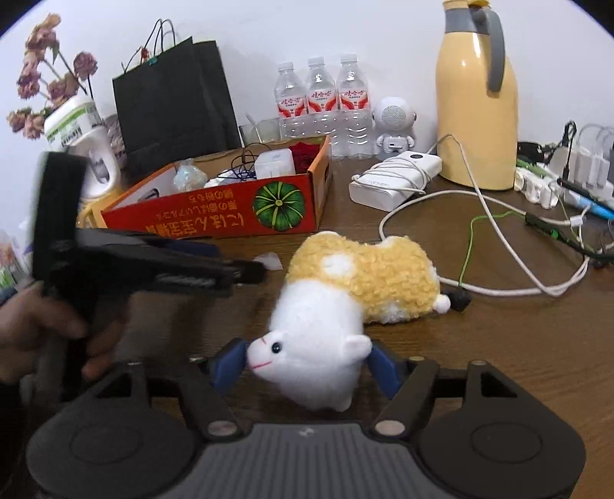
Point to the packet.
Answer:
(271, 261)

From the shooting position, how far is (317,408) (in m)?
0.128

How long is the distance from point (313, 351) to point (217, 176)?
0.457 meters

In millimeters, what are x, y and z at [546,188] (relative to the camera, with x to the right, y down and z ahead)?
(351, -130, 295)

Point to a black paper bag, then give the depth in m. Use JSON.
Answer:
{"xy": [173, 100], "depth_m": 0.444}

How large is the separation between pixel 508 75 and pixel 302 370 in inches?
17.49

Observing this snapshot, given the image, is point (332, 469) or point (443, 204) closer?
point (332, 469)

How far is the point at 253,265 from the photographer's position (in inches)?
8.11

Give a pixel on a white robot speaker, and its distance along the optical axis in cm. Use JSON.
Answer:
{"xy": [395, 127], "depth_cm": 46.9}

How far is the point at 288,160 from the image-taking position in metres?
0.294

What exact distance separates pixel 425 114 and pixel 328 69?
0.729 feet

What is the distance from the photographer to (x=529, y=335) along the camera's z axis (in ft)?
0.526

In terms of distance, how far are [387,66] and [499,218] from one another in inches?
15.41

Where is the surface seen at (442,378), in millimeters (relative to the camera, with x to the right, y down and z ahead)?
(44, 34, 82)

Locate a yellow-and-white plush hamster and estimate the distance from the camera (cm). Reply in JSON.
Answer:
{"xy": [345, 292], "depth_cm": 14.7}

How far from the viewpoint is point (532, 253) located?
23.0cm

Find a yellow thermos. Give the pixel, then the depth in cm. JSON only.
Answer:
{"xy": [476, 100], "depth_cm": 28.6}

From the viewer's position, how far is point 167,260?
0.147 meters

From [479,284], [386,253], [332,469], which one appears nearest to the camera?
[332,469]

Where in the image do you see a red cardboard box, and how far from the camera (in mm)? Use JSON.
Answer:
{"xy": [215, 213], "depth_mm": 315}

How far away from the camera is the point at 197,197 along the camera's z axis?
30.2 centimetres

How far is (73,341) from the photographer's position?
0.129 meters

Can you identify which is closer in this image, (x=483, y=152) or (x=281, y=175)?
(x=281, y=175)
